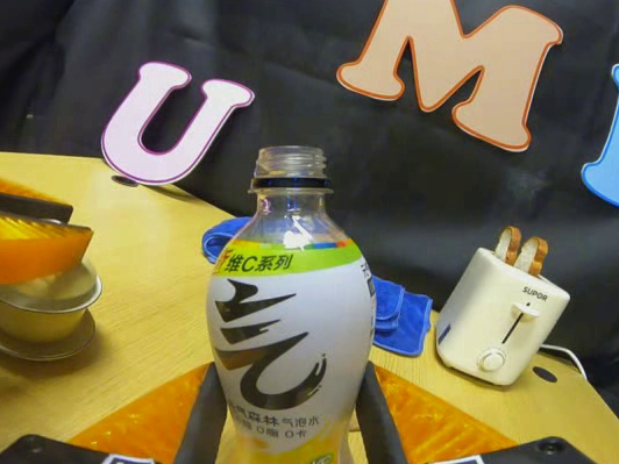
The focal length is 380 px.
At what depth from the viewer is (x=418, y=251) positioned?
2.150 ft

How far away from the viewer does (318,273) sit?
0.108 m

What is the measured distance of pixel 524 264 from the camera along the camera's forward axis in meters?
0.481

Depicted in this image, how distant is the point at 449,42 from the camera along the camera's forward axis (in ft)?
1.851

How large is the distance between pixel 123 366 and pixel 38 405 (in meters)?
0.084

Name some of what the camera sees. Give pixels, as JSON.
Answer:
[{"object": "teacup", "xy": [38, 311]}]

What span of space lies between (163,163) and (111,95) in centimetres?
26.6

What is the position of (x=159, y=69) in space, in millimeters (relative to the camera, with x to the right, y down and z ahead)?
(-334, -409, 710)

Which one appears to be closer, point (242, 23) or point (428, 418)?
point (428, 418)

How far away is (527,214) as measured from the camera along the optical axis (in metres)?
0.581

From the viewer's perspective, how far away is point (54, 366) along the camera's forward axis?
7.75 inches

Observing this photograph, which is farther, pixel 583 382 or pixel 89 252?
pixel 583 382

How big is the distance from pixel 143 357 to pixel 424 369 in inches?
12.89

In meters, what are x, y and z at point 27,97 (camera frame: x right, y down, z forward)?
(-0.694, -0.363, 0.662)

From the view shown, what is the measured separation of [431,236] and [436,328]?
0.636ft

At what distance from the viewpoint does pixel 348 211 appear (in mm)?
687

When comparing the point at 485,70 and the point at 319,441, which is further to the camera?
the point at 485,70

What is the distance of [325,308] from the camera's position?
0.346 feet
